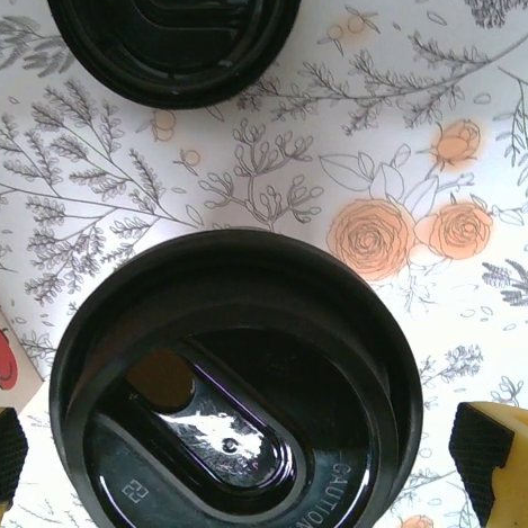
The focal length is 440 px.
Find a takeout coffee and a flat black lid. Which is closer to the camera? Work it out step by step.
Takeout coffee: pixel (235, 382), depth: about 10.5 cm
Flat black lid: pixel (175, 33), depth: about 17.1 cm
Compare the depths: 10.5 < 17.1
Closer: takeout coffee
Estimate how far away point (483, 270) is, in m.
0.20
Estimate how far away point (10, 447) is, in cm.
8.9
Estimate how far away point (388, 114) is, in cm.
19.0
